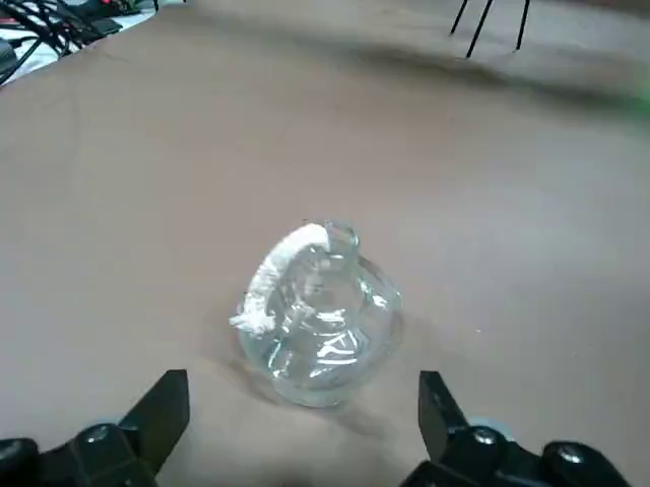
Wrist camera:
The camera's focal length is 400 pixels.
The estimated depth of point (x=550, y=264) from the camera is 28.7 centimeters.
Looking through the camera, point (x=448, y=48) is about 59.3 centimeters away.
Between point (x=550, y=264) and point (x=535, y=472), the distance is 23.2 centimeters.
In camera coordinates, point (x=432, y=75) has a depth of 51.1 centimeters.
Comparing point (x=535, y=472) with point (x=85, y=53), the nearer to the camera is point (x=535, y=472).
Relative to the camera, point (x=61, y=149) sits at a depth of 32.7 centimeters.
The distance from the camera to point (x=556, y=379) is 22.1 centimeters.
